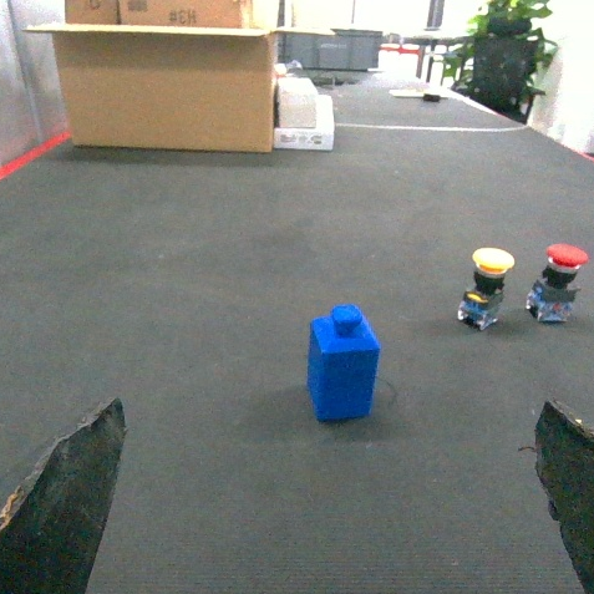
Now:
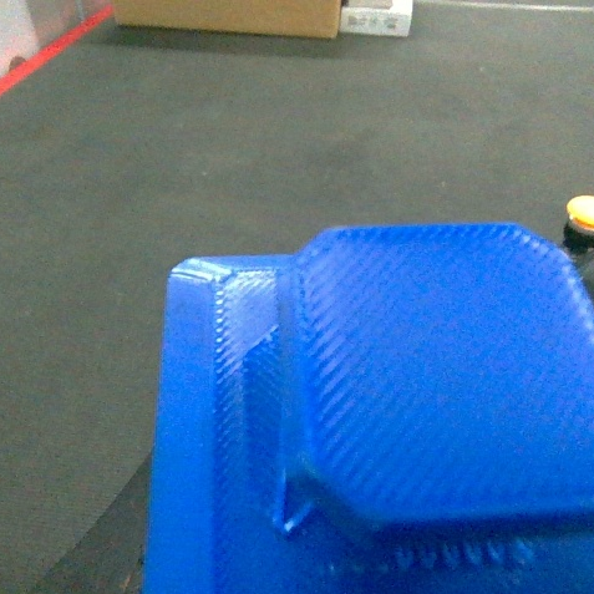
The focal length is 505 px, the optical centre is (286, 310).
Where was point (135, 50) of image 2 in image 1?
[90, 164]
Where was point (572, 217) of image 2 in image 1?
[478, 265]
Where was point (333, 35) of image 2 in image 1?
[268, 150]
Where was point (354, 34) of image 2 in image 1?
[286, 148]
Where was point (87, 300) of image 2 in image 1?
[54, 362]
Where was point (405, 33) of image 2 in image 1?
[329, 147]
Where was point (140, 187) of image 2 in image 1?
[100, 269]
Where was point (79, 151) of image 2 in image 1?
[40, 243]
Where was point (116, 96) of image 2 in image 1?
[74, 199]
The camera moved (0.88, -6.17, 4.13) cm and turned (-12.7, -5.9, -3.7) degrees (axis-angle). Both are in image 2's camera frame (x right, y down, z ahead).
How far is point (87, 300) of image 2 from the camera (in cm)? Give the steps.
Same point in image 1: (54, 362)
Lens distortion: small
Without the rotation = (54, 362) rotated by (12.7, 5.9, 3.7) degrees = (114, 237)
Parallax in y = 237 - 300 = -63 px
Pixels from centre = 237 - 310 = -73 px
Depth = (focal length * move down - pixels from centre * move ahead) / parallax = (505 * (-6.17) - (-73) * 4.13) / (-63) = (-3115.85 - (-301.49)) / (-63) = -2814.36 / (-63) = 44.7 cm
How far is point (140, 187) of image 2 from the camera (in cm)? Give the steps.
Same point in image 1: (100, 269)
Lens distortion: small
Without the rotation = (100, 269) rotated by (12.7, 5.9, 3.7) degrees = (157, 145)
Parallax in y = 145 - 187 = -42 px
Pixels from centre = 145 - 310 = -165 px
Depth = (focal length * move down - pixels from centre * move ahead) / parallax = (505 * (-6.17) - (-165) * 4.13) / (-42) = (-3115.85 - (-681.45)) / (-42) = -2434.4 / (-42) = 58.0 cm
